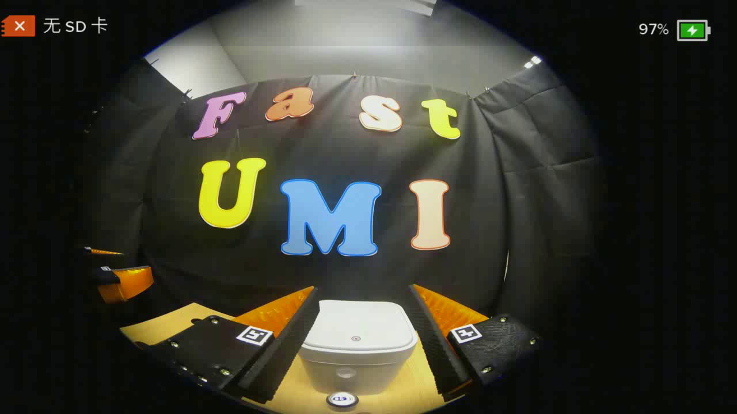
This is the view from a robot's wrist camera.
(1) Tell me if pixel x=349, y=211 is farther away than pixel x=437, y=129.
Solution: nope
(2) what is distance between pixel x=349, y=211 and pixel x=387, y=114
I need it in centimeters. Just the number.
Solution: 51
(3) camera to pixel x=391, y=134 distance pls
I need it in centimeters. Just the number.
Solution: 68
(4) Pixel x=368, y=299 and pixel x=387, y=114: which one is nearer to the camera?
Solution: pixel x=368, y=299
(5) So how far is pixel x=445, y=276 from pixel x=391, y=134? I need it in centimeters. Just the number.
Solution: 69
(6) How far is pixel x=466, y=286 from where the picture was taken? I need it in centimeters. Just the number.
Solution: 63
(7) Find the depth of pixel x=445, y=276. I need it in centimeters. Just the number.
Solution: 64
